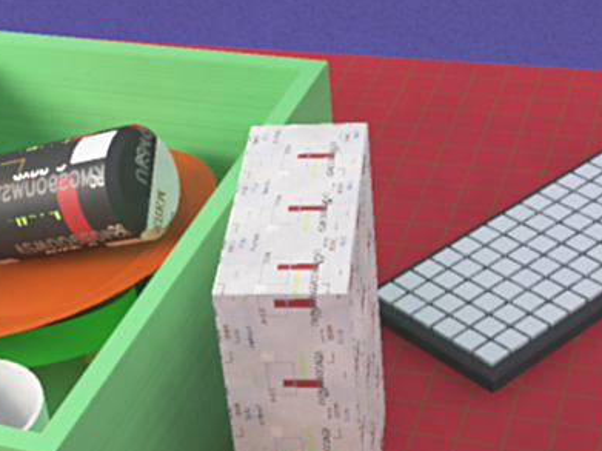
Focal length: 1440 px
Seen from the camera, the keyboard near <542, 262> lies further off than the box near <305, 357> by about 12 inches.
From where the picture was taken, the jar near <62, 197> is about 35 inches away.
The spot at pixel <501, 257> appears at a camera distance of 41 inches.
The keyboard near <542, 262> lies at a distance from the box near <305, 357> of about 14 inches.
